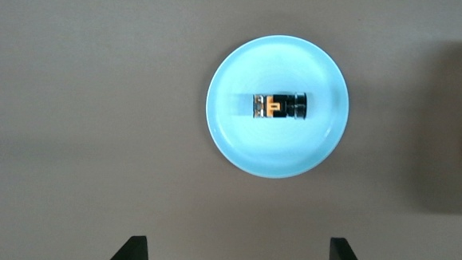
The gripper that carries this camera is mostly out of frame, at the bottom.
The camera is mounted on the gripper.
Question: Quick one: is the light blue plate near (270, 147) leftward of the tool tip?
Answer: No

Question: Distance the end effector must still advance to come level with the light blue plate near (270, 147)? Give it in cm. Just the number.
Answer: 26.7

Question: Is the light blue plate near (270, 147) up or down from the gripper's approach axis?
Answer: up

